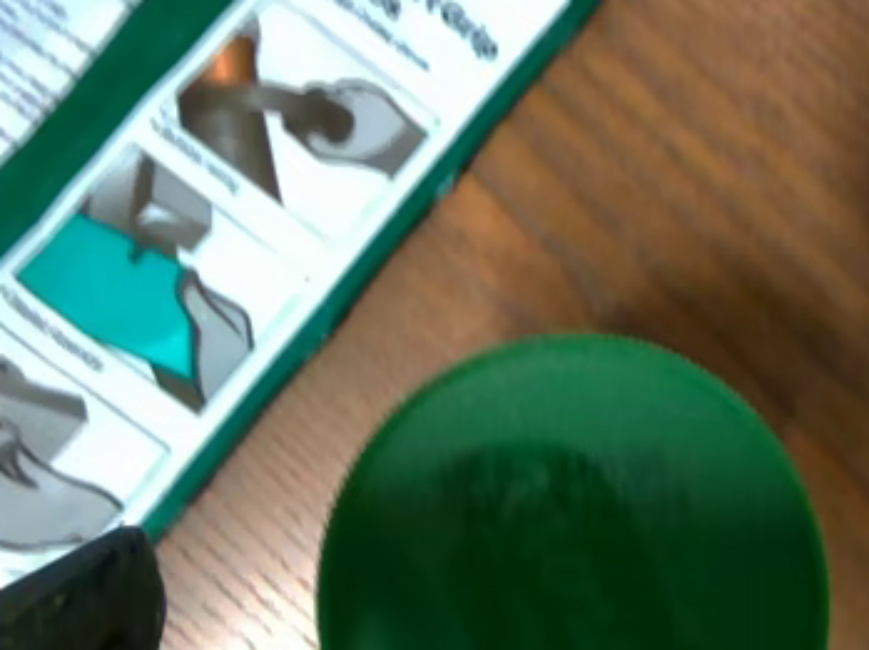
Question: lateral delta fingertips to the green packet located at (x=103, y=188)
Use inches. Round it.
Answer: Roughly 4 inches left.

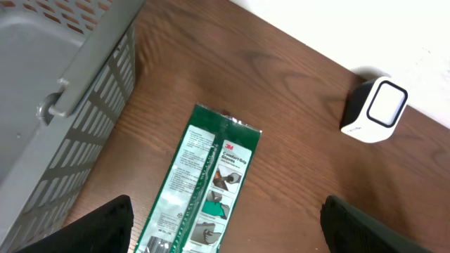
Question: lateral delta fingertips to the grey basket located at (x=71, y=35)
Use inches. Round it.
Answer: Roughly 10 inches left.

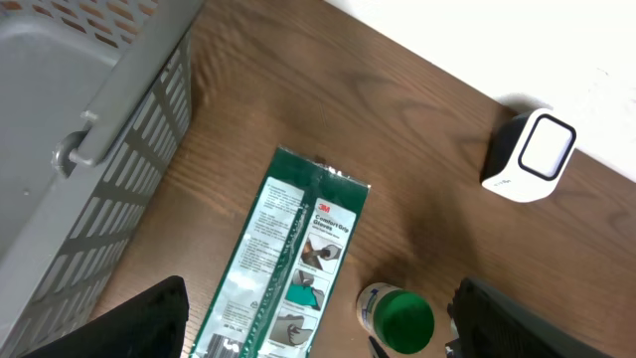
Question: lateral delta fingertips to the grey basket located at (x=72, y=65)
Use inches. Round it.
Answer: Roughly 11 inches left.

